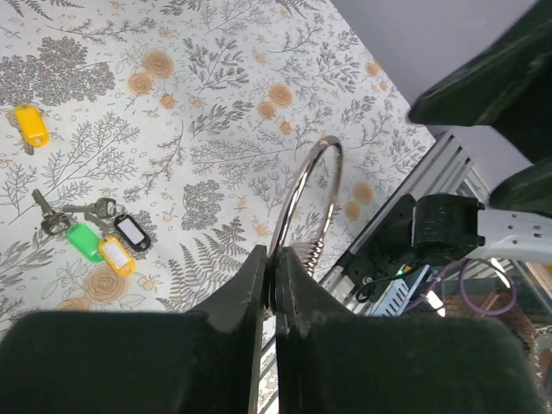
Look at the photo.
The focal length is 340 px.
Q: How far does point (520, 162) lie from the point of view of this shot (centimetres)? Return JSON.
A: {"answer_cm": 64.3}
Q: Can you tell how far point (501, 247) is from the camera (centimetres)? Return JSON.
A: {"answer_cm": 40.0}
Q: Work out how far point (266, 348) is from the camera's viewpoint. Report lengths in centimetres. Return JSON.
A: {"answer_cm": 41.6}
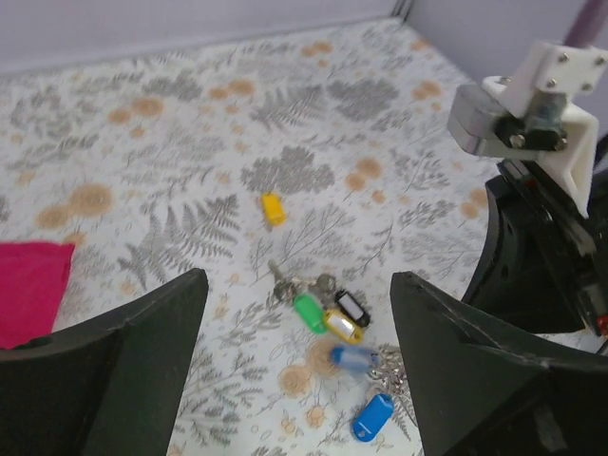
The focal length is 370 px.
Q: How far does point (21, 269) lie from the point of view of this shot (centimetres)? Return JSON.
A: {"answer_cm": 33.9}
Q: Can you tell how far point (250, 287) is from the camera (centimetres)? Return JSON.
A: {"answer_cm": 40.2}
Q: Work out how far point (153, 229) is from the camera's viewpoint. Report lengths in centimetres. Return JSON.
A: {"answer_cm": 41.4}
